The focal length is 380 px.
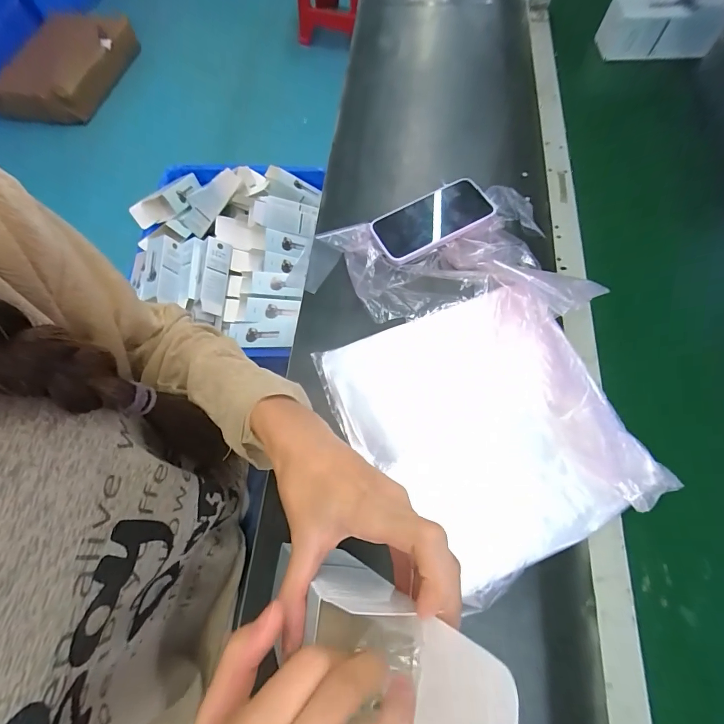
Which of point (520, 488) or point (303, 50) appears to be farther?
point (303, 50)

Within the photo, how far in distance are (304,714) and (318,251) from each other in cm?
45.2

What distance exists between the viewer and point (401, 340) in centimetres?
43.3

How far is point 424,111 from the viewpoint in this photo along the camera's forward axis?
2.086 feet

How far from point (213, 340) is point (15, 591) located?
223mm

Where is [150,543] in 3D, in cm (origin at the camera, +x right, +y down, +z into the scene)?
(-14.8, 12.6, 26.8)

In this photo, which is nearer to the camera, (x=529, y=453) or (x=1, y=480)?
(x=1, y=480)

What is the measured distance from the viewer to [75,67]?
1.586 m

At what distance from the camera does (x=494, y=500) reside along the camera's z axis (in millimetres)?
360

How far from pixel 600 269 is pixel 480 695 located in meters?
1.118

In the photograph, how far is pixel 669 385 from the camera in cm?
90.5

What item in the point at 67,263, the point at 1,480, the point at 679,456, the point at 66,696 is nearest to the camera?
the point at 1,480

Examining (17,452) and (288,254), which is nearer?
(17,452)

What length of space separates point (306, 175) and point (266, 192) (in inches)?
5.34

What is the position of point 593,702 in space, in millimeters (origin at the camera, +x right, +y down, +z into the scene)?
(179, 263, 297)

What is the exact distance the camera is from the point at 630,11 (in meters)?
0.560

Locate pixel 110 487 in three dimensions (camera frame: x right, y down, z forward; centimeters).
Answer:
(-15.3, 7.6, 23.4)

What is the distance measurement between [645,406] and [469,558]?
841mm

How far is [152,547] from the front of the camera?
270 millimetres

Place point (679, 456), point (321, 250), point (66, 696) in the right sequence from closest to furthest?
point (66, 696) < point (321, 250) < point (679, 456)

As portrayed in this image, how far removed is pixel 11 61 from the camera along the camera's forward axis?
1.570 m

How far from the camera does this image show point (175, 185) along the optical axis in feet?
3.382

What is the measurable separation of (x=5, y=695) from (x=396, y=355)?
359 millimetres
